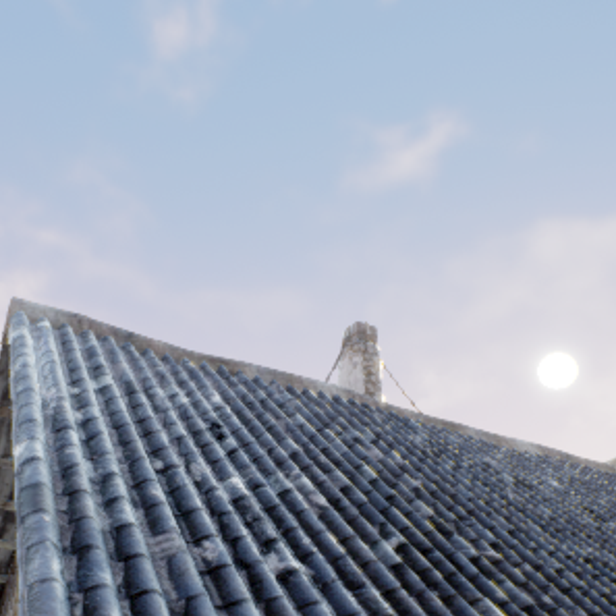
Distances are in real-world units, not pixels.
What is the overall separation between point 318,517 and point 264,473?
51 cm

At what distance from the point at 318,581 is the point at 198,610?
81 cm

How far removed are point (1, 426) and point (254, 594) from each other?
13.6ft

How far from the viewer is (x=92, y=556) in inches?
91.2

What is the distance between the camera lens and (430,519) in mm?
4295

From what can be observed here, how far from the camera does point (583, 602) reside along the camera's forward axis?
3.80 m

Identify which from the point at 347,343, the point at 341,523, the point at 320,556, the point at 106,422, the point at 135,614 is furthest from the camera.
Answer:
the point at 347,343

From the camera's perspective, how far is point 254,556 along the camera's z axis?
9.17 ft

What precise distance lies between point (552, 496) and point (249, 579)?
14.6 feet

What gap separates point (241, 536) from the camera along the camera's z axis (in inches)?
116

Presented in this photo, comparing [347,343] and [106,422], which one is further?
[347,343]

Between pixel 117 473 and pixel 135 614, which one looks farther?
pixel 117 473

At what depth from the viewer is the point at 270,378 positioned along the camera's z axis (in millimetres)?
6585

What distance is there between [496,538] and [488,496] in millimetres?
949

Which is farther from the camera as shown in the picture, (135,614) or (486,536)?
(486,536)

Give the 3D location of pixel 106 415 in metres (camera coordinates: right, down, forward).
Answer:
(-1.26, 0.71, 4.01)

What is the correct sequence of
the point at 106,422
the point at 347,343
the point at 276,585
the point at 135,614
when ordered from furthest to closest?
1. the point at 347,343
2. the point at 106,422
3. the point at 276,585
4. the point at 135,614

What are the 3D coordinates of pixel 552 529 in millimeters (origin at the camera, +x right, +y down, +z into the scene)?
(1893, 1775, 5054)

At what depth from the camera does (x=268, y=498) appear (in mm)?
3583

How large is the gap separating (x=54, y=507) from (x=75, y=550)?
0.33 metres

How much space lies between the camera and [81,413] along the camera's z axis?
12.7 feet

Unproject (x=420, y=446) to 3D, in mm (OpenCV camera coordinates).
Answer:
(1024, 1352, 6082)

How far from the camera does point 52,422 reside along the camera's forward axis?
356 cm
